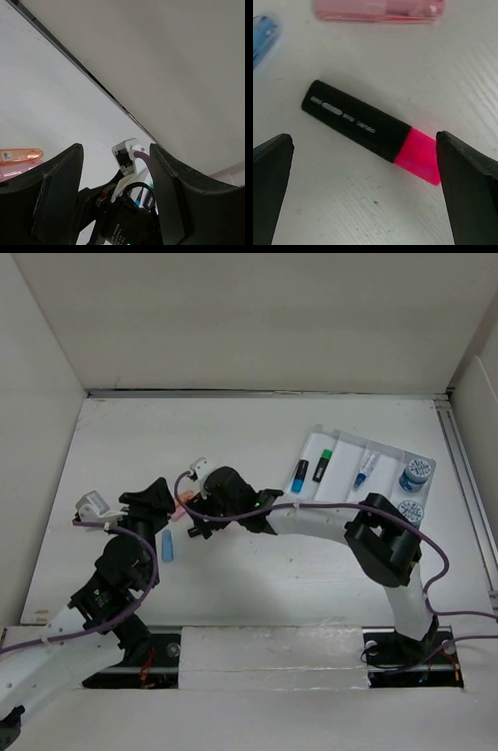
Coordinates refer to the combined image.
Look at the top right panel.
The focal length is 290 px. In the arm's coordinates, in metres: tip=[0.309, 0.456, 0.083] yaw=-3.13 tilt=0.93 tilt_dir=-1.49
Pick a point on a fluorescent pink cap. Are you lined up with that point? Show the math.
Fluorescent pink cap: at (419, 153)
Spot straight below the gripper: (371, 134)
Error right in the picture ≈ 0.031 m
Error up in the picture ≈ -0.012 m
Picture right, in the arm's axes = (cos(yaw), sin(yaw)) = (cos(-3.13), sin(-3.13)) = (-1.000, -0.012)
Picture up, in the arm's axes = (-sin(yaw), cos(yaw)) = (0.012, -1.000)
Move = error right × picture right + error up × picture up = 0.031 × (-1.000, -0.012) + (-0.012) × (0.012, -1.000) = (-0.031, 0.012) m
Goal = tip + move = (0.309, 0.456) + (-0.031, 0.012) = (0.278, 0.468) m
Distance to move = √((-0.031)² + 0.012²) = 0.033 m
Lined up (within 0.02 m)? 0.033 ≥ 0.02, so no
